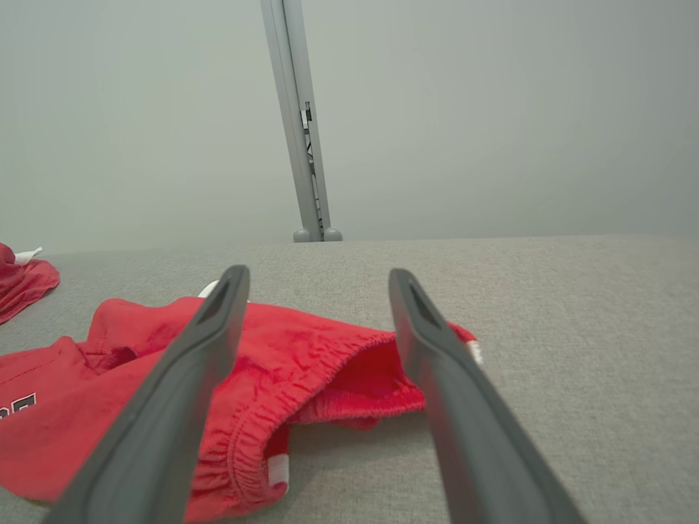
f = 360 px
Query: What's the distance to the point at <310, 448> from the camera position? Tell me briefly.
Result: About 209 mm.
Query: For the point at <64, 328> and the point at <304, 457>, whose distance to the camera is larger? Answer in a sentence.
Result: That's the point at <64, 328>.
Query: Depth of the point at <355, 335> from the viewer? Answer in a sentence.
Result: I'd say 197 mm.
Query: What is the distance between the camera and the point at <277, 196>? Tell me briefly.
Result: Approximately 746 mm.
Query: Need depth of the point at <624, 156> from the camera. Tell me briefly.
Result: About 607 mm from the camera.
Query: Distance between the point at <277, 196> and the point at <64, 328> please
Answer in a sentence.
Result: It comes to 481 mm.
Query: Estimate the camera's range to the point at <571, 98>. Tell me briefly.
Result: 576 mm from the camera.
